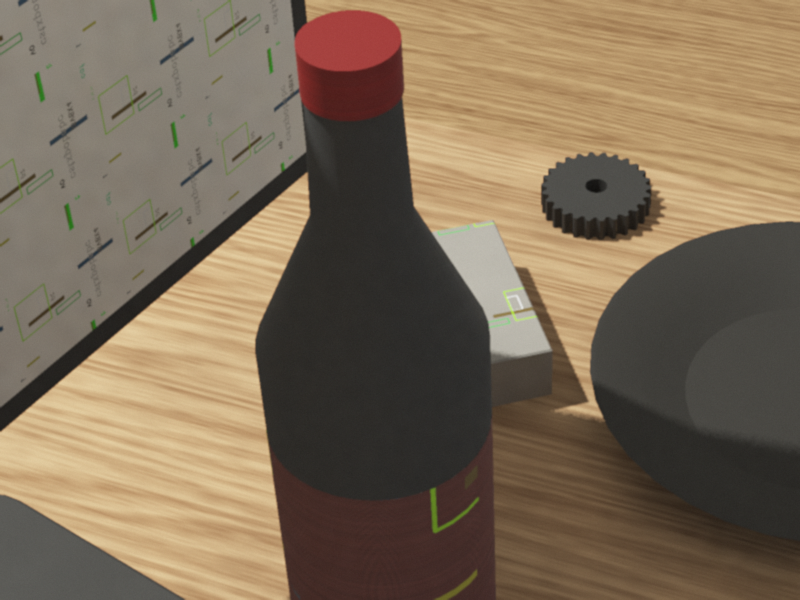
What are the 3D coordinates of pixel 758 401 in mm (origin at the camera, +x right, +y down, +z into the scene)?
(160, 45, 800)

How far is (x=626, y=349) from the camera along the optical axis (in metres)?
0.812

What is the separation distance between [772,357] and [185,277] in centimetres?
28.6

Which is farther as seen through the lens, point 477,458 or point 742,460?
point 742,460

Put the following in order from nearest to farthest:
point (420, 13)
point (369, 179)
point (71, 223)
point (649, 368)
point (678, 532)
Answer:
point (369, 179), point (71, 223), point (678, 532), point (649, 368), point (420, 13)

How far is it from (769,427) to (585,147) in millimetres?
1441

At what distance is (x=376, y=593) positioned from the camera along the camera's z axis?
60.8cm

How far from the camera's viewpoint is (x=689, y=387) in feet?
2.654

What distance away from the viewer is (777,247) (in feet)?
2.810

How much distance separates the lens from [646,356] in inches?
32.04

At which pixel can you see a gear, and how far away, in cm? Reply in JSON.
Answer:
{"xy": [596, 196], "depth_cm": 89.8}

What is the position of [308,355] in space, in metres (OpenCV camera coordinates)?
(-0.028, 0.017, 0.550)

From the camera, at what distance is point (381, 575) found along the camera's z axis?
601 millimetres

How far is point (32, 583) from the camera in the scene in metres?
0.737

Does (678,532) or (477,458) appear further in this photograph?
(678,532)

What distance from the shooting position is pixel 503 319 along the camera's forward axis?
811mm

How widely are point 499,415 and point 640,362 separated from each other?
6.8cm

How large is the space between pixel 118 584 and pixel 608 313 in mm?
253
